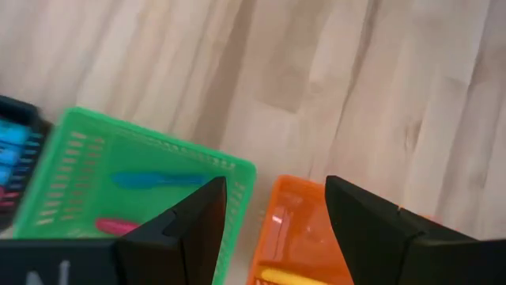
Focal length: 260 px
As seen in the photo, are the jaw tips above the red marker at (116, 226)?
yes

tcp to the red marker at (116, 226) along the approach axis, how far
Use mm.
95 millimeters

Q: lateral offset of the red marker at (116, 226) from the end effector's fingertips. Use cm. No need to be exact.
left by 14 centimeters

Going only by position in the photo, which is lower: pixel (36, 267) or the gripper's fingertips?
pixel (36, 267)

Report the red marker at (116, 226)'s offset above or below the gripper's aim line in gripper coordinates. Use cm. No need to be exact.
down by 9 centimeters

